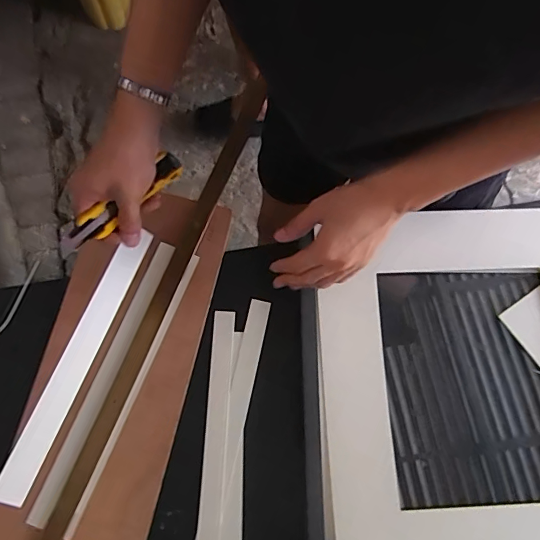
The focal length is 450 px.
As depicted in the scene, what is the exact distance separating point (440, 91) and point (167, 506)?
497mm

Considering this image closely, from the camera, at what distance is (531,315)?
1.866ft

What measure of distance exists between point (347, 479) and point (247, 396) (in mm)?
159

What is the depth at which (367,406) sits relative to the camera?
1.860ft

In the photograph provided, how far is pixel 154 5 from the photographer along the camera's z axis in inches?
16.46

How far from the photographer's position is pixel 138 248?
1.628 ft

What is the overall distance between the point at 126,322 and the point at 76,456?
0.543 ft

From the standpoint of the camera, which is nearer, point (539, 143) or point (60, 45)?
point (539, 143)

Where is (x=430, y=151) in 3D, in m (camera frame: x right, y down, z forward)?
(0.141, -0.103, 0.418)

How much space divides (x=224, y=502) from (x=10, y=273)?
113.0cm

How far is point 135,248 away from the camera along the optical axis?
49.5 cm

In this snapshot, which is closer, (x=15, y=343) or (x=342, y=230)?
(x=342, y=230)

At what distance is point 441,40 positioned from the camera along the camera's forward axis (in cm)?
37.6

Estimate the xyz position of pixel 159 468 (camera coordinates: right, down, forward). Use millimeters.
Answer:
(-130, 234, 499)

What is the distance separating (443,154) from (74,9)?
163.2cm

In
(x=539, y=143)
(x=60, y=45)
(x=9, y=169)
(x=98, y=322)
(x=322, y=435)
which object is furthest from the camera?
(x=60, y=45)

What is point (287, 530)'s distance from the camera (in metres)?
0.526

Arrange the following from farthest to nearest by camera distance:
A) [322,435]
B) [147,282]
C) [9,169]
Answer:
1. [9,169]
2. [147,282]
3. [322,435]

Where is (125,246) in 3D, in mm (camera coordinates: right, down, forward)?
(-157, -23, 490)

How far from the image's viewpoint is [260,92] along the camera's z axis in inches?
25.68

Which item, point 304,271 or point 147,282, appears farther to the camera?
point 147,282

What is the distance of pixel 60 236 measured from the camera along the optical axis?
1.374 meters
